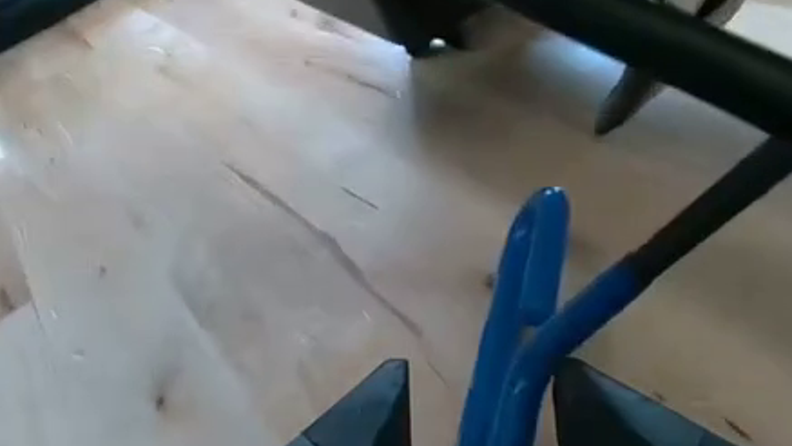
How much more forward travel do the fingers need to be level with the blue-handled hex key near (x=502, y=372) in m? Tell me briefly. Still 0.015m.
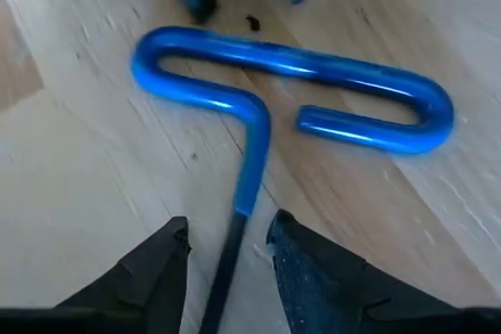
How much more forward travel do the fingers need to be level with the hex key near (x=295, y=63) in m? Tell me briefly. Still 0.028m.
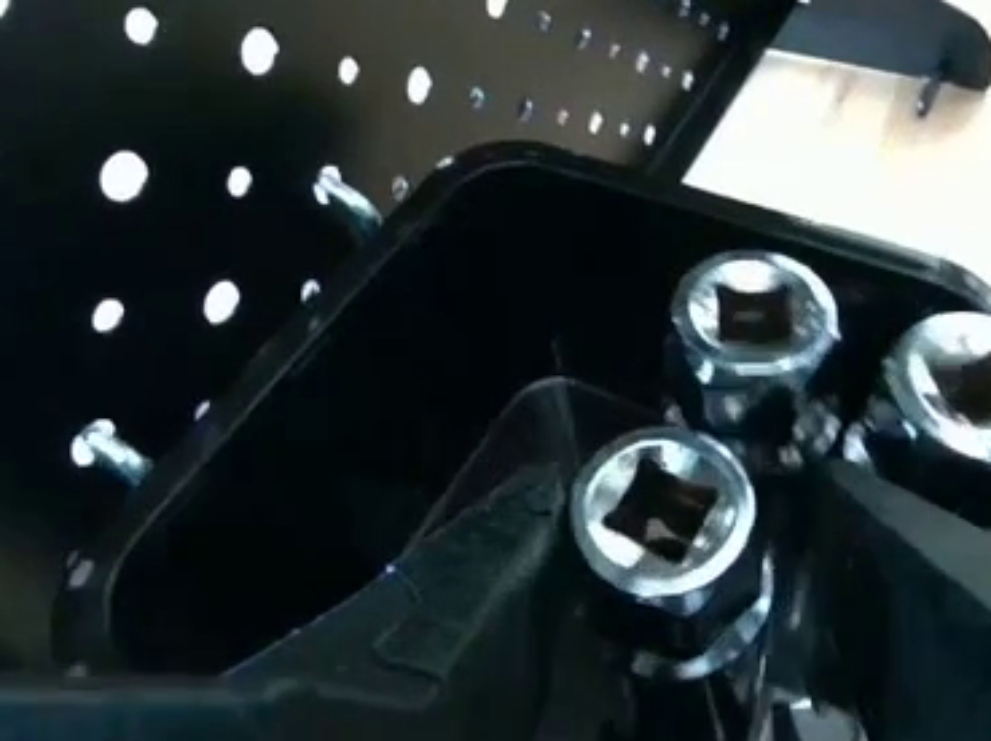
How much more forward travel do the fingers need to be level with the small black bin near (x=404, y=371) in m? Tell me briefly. Still 0.035m.
